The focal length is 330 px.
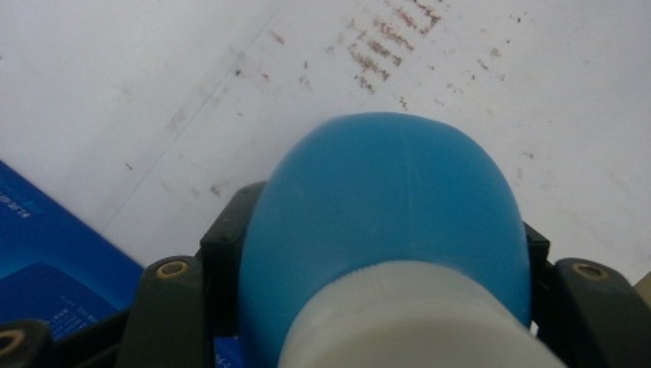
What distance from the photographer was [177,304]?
61mm

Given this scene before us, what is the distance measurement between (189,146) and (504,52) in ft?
0.665

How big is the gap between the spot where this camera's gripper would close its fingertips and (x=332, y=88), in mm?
113

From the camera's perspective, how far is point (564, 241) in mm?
222

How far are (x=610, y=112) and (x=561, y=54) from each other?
0.162 ft

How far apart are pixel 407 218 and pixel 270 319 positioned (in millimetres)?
35

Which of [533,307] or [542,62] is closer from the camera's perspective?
[533,307]

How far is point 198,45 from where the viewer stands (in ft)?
0.655

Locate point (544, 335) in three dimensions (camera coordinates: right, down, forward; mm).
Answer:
(48, 33, 73)

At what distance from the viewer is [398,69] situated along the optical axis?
0.203 m

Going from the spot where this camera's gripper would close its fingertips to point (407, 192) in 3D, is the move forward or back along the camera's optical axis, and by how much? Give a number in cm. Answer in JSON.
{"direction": "back", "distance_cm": 4.2}

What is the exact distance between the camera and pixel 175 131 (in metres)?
0.208

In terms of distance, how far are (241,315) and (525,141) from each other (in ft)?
0.681

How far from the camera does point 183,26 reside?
0.650ft

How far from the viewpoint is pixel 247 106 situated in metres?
0.206

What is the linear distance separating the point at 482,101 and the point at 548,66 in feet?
0.147

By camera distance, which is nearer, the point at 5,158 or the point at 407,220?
the point at 407,220

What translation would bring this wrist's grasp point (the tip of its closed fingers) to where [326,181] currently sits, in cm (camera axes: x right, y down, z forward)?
(-0.9, -0.8, -3.9)

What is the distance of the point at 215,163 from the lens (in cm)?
21.2

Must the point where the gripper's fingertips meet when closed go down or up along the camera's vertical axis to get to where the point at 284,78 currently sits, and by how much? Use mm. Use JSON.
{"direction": "up", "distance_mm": 72}

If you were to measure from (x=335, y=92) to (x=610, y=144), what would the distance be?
0.178m

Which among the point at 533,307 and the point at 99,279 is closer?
the point at 533,307

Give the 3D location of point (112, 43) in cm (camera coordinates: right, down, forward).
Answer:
(-12.9, -8.6, 20.0)

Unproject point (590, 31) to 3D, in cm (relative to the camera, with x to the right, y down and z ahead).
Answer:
(16.0, -9.3, 20.0)

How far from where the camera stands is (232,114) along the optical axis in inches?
8.13
